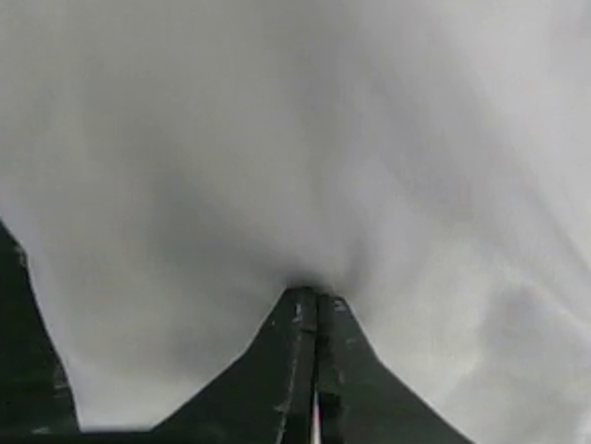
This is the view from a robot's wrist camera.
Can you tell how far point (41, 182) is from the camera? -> 13.5 centimetres
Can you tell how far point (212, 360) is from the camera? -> 15.5 centimetres
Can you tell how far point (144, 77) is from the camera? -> 12.9 centimetres
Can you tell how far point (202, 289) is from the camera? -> 14.8 centimetres
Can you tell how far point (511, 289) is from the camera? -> 14.8 centimetres
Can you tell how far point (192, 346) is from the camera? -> 15.4 centimetres
